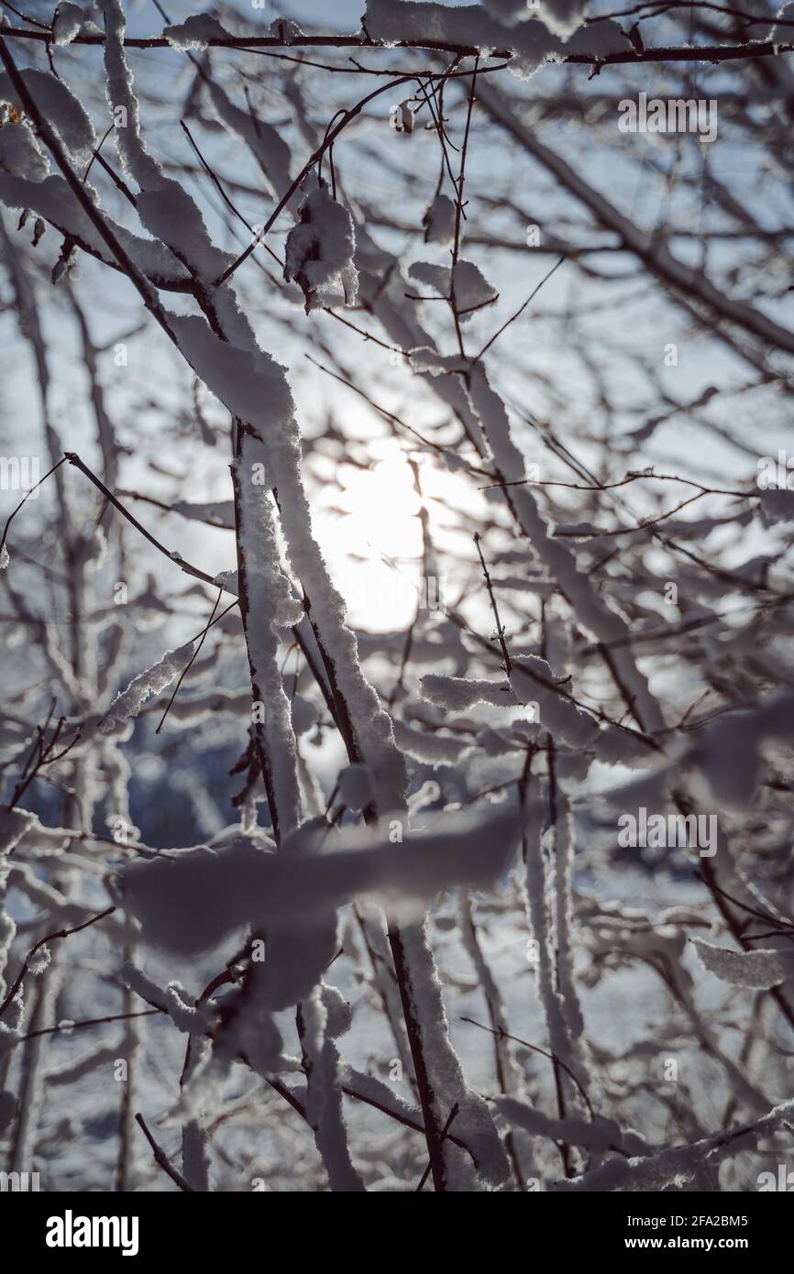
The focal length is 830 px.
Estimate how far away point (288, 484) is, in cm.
42.6
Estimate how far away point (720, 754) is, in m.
0.35
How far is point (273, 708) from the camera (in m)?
0.43
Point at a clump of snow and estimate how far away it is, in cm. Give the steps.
Position in the image: (307, 878)
Edges: (127, 908), (513, 843)
Size in the image = sqrt((513 - 127)**2 + (908 - 843)**2) = 391 px
True size ~ 17.0 cm
Depth = focal length * true size / size in the image = 830 * 17.0 / 391 = 36.1 cm
